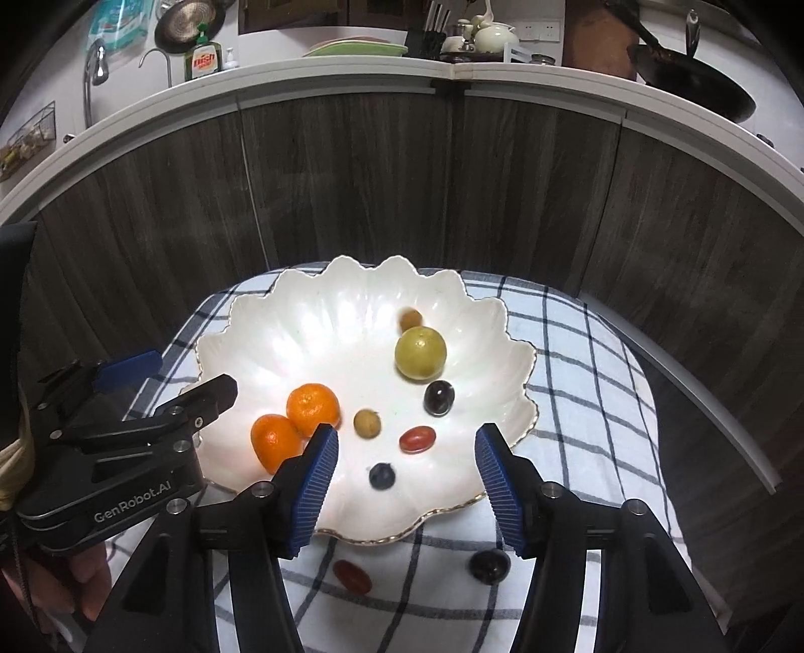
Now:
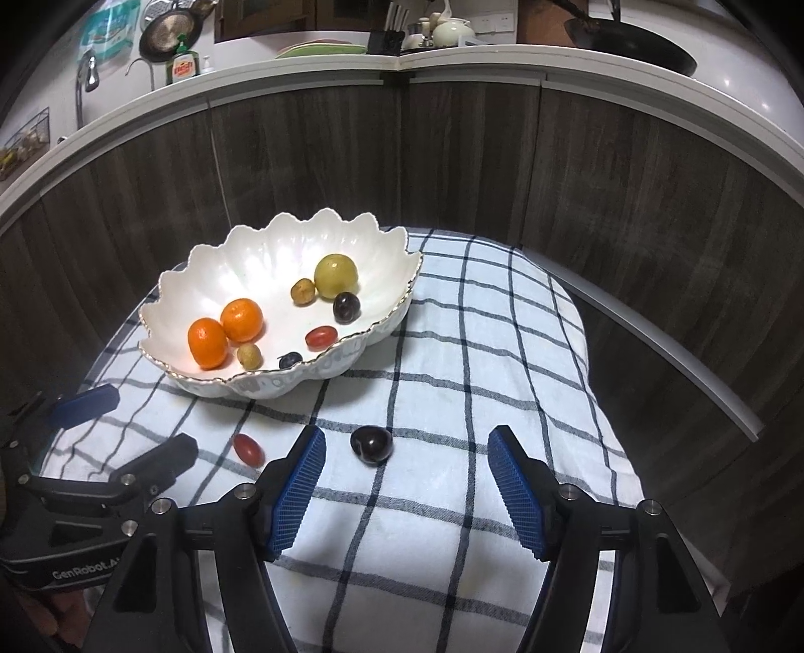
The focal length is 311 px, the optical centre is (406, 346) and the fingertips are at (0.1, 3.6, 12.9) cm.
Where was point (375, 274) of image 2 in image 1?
[462, 350]
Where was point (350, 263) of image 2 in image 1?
[441, 341]
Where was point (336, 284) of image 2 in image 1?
[425, 366]
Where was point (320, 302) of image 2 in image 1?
[399, 379]
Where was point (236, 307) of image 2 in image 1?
[309, 398]
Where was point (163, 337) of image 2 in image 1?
[215, 431]
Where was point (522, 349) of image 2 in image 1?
[611, 443]
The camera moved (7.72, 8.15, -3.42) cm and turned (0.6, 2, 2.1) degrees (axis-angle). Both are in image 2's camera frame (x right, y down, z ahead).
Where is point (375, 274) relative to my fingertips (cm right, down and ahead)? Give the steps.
In image 1: (462, 350)
Lens distortion: small
Corrected for the turn = (462, 350) rotated by (-0.6, -2, -2.1) degrees = (451, 351)
Shift in y = 351 - 274 = 77 px
Pixels from centre = 351 - 346 = 5 px
Depth = (focal length * move down - pixels from centre * move ahead) / shift = (311 * 8.15 - 5 * (-3.42)) / 77 = (2534.65 - (-17.1)) / 77 = 2551.75 / 77 = 33.1 cm
Right of the camera ~ -3.4 cm
Down from the camera ~ -7.8 cm
Offset = (right, down, depth) - fingertips = (-3.4, -7.8, 33.1) - (0.1, 3.6, 12.9) = (-3.5, -11.4, 20.2) cm
Between the fingers? no
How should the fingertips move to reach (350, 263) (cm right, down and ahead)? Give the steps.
In image 1: (441, 341)
Lens distortion: small
Corrected for the turn = (441, 341) rotated by (-0.6, -2, -2.1) degrees = (430, 343)
Shift in x = 430 - 350 = 80 px
Pixels from centre = 430 - 406 = 24 px
Depth = (focal length * move right - pixels from centre * move ahead) / shift = (311 * 7.72 - 24 * (-3.42)) / 80 = (2400.92 - (-82.08)) / 80 = 2483 / 80 = 31.0 cm
Right of the camera ~ -5.8 cm
Down from the camera ~ -8.6 cm
Offset = (right, down, depth) - fingertips = (-5.8, -8.6, 31.0) - (0.1, 3.6, 12.9) = (-5.9, -12.2, 18.1) cm
Between the fingers? no
